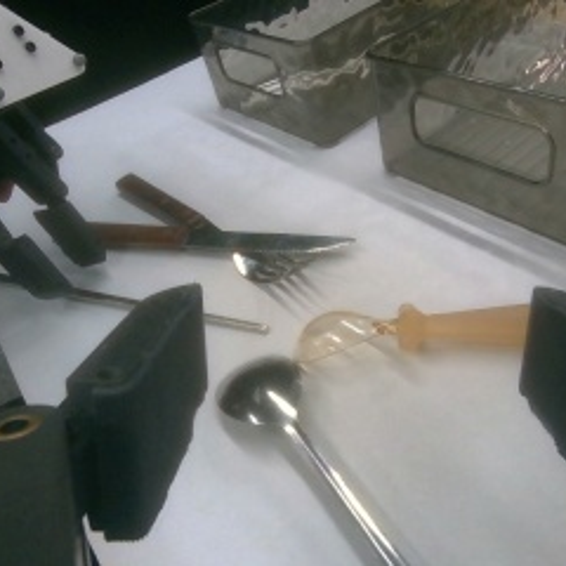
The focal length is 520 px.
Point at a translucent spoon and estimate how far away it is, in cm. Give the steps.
Location: (486, 326)
Endpoints: (409, 305), (412, 349)
Span in the image = sqrt((412 - 409)**2 + (349 - 305)**2) = 44 px
Actual span ~ 2.0 cm
Depth = focal length * actual span / span in the image = 520 * 2.0 / 44 = 23.6 cm
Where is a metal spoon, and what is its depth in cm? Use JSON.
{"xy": [260, 390], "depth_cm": 21.6}
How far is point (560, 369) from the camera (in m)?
0.089
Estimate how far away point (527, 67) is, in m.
0.389
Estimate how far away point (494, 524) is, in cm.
17.3
